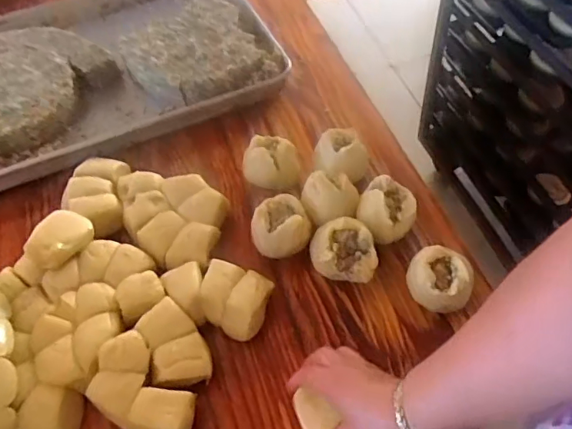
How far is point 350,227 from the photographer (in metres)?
0.61

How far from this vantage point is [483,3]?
1158 mm

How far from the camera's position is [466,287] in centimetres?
54.8

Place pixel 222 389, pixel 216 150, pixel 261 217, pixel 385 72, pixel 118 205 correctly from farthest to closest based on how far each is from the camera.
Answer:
pixel 385 72 → pixel 216 150 → pixel 118 205 → pixel 261 217 → pixel 222 389

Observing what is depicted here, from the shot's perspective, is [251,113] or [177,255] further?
[251,113]

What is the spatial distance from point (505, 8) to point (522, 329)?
973 millimetres

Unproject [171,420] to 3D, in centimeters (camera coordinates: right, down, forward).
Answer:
(-11.1, 20.0, 50.6)

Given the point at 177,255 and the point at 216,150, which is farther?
the point at 216,150

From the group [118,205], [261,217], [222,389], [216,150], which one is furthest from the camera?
[216,150]

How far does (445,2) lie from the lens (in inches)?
51.16

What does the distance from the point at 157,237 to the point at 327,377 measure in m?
0.28

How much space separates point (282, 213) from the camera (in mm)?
633

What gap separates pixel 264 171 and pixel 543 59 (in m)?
0.77

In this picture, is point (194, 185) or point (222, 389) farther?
point (194, 185)

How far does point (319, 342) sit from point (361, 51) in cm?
188.2

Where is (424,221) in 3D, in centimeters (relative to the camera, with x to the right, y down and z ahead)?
(17.9, 1.0, 66.0)

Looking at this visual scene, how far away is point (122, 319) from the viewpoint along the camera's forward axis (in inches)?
22.81

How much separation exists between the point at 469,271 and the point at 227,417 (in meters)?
0.30

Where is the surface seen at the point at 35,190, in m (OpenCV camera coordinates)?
(-0.364, -0.035, 0.765)

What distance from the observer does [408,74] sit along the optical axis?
7.128ft

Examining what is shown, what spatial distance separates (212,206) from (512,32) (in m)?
0.85

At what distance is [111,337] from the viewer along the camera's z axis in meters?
0.55

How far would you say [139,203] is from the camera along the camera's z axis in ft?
2.20
